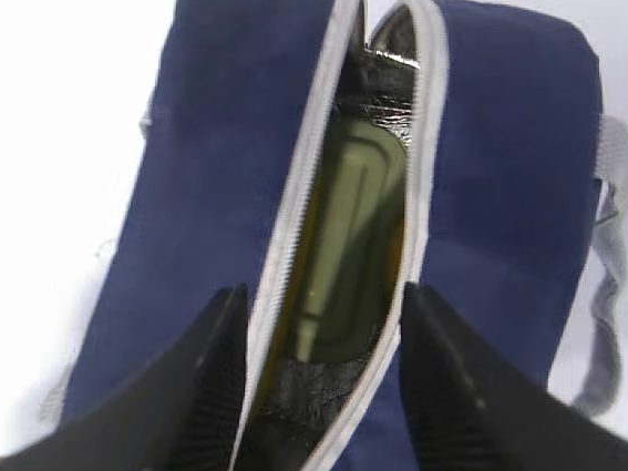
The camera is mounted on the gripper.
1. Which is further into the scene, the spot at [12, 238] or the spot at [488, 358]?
the spot at [12, 238]
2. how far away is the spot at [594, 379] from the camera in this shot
about 34.0 cm
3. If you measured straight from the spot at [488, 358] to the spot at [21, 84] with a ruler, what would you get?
about 45.9 cm
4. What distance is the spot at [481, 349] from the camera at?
about 9.0 cm
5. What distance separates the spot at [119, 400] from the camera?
about 7.8 cm
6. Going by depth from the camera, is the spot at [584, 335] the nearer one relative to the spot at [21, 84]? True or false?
true
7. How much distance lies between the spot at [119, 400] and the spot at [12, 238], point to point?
about 41.2 cm
